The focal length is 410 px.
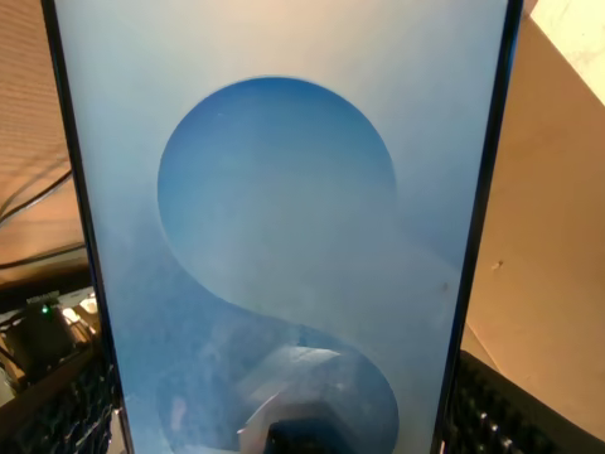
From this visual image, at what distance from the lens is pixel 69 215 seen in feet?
1.24

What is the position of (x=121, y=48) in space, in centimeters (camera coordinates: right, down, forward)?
(-3.0, -2.9, 6.6)

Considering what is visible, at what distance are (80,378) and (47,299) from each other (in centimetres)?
48.5

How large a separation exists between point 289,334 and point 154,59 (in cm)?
5.8

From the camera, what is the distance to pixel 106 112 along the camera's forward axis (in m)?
0.07

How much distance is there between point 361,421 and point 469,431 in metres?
0.02

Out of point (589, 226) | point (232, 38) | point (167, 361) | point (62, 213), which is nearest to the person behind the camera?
point (232, 38)

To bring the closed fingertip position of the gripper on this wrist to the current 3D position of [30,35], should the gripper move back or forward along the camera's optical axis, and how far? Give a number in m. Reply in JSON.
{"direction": "forward", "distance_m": 0.090}

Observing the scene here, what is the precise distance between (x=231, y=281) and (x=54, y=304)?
0.51 meters

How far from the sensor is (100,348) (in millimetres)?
86

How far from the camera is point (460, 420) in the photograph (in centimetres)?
8.6

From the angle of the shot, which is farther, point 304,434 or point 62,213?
point 62,213

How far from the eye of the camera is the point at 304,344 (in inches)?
3.37

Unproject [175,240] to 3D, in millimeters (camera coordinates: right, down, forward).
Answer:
(-24, 3, 77)

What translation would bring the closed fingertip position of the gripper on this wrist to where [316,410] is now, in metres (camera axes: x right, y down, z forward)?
(0.009, 0.007, -0.004)

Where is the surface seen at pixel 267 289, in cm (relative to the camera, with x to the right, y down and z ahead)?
(-0.7, 1.2, 8.1)

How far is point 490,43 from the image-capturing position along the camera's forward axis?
0.221ft

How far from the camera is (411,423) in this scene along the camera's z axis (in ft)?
0.30

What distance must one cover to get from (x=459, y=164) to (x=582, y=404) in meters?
0.93

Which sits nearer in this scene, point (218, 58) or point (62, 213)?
point (218, 58)

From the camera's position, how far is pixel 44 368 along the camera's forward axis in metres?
0.44

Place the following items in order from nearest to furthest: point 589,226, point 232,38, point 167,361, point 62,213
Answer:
point 232,38
point 167,361
point 62,213
point 589,226

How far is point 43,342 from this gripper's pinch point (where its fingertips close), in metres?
0.47

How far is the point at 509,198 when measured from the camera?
80.6 centimetres

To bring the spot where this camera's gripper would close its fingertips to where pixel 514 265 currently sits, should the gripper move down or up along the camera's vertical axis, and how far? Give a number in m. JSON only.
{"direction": "down", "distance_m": 0.041}

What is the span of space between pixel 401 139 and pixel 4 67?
0.21 meters
